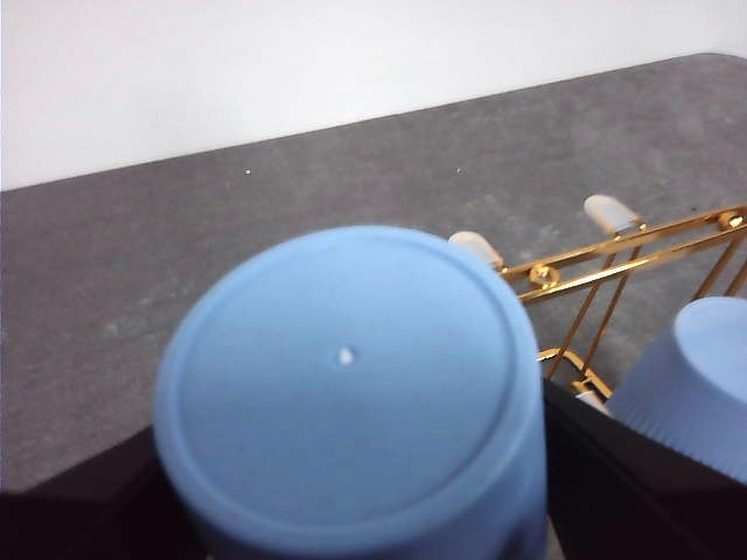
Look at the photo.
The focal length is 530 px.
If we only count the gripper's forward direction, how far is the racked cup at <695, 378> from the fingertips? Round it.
Close to 7 centimeters.

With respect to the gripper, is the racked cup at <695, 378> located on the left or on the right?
Easy: right.

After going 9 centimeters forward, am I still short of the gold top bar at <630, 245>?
Yes.

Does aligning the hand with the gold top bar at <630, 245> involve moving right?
Yes.

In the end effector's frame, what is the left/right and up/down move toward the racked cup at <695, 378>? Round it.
Shift 12 centimeters right and 4 centimeters down.

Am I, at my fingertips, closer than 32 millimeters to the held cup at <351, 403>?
No.

